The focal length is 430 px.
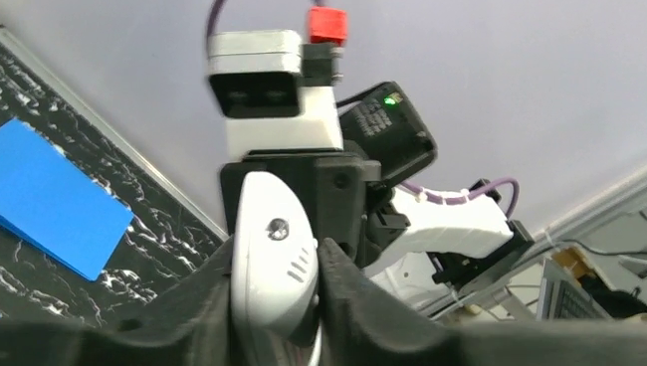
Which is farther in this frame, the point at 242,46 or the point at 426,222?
the point at 426,222

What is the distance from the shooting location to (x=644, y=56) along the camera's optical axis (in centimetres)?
68.9

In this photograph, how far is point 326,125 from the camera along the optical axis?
0.719ft

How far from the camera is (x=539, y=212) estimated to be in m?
0.815

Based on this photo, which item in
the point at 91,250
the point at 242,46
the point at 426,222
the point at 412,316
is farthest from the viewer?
the point at 91,250

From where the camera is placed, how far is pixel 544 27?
681 mm

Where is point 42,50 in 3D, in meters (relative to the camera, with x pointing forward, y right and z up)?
(0.779, -0.537, 0.255)

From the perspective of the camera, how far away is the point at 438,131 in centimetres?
76.7

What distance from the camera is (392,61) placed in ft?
2.374

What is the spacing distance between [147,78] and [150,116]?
0.247ft

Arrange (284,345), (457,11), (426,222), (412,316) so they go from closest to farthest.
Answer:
(412,316) → (284,345) → (426,222) → (457,11)

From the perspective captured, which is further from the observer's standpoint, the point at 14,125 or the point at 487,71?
the point at 487,71

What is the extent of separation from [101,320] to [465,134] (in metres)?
0.636

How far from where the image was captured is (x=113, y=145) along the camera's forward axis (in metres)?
0.756

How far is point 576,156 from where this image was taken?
0.766 m

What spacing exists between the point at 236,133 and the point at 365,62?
1.795ft

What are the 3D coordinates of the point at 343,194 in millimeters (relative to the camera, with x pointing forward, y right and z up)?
(203, 9, -5)

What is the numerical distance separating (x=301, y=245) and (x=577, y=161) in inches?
31.44

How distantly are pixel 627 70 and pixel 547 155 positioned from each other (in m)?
0.167

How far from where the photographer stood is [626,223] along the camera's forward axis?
0.792 metres

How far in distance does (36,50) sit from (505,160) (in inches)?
35.16

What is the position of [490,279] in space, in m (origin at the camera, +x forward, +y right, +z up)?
(0.537, 0.201, -0.118)

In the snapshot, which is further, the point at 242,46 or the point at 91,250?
the point at 91,250
